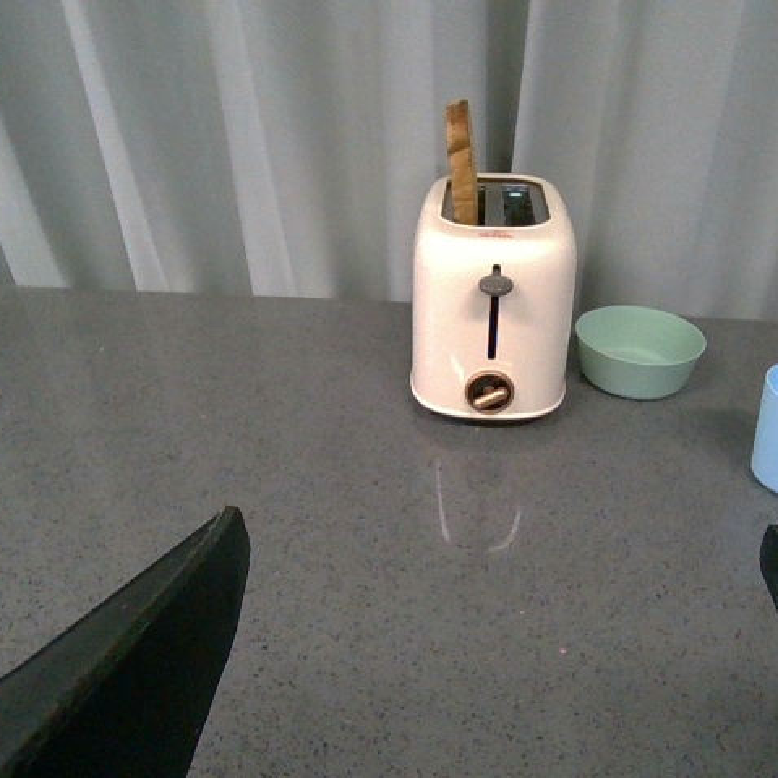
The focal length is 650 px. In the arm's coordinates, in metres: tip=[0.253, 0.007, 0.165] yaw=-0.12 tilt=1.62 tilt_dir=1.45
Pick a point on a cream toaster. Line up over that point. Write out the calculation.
Cream toaster: pixel (493, 297)
Spot straight below the gripper: below the image
Error right in the image ≈ 0.032 m
Error up in the image ≈ 0.378 m
Image right, in the arm's axes = (cos(yaw), sin(yaw)) = (cos(-0.12), sin(-0.12)) = (0.993, -0.120)
Image up, in the arm's axes = (-sin(yaw), cos(yaw)) = (0.120, 0.993)
Move = error right × image right + error up × image up = 0.032 × (0.993, -0.120) + 0.378 × (0.120, 0.993) = (0.077, 0.372) m
Target = tip + move = (0.253, 0.007) + (0.077, 0.372) = (0.330, 0.379) m
Length of the move = √(0.077² + 0.372²) = 0.380 m
Lined up already (within 0.02 m)? 0.380 ≥ 0.02, so no
